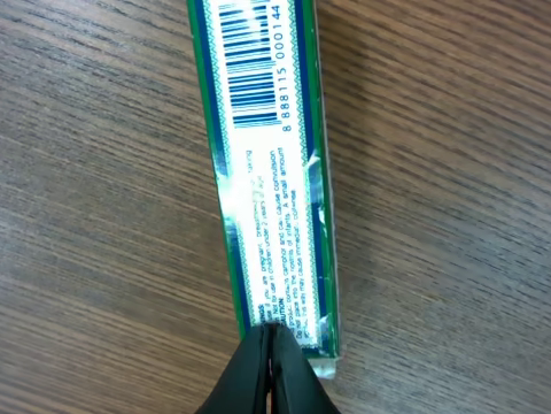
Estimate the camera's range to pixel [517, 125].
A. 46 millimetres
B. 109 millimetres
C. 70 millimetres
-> B. 109 millimetres
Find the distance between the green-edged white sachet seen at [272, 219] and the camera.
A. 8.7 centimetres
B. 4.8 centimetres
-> A. 8.7 centimetres
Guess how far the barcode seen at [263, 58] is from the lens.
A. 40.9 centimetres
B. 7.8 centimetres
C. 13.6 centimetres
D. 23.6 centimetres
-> B. 7.8 centimetres
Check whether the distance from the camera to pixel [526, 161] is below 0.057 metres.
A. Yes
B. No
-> B. No
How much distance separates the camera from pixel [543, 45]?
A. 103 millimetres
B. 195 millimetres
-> A. 103 millimetres
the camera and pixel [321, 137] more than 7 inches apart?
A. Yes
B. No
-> B. No
